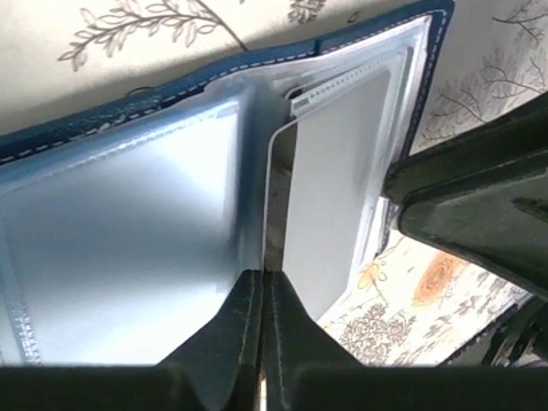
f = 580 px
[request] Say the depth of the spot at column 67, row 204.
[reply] About 11.5 centimetres.
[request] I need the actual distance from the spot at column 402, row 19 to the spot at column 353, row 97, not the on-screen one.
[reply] About 2.6 centimetres.
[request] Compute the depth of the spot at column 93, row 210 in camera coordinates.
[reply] About 12.0 centimetres.
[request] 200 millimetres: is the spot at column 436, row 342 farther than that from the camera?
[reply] Yep.
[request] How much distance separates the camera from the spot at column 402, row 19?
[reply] About 16.1 centimetres.
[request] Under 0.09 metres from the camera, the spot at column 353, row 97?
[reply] Nope.
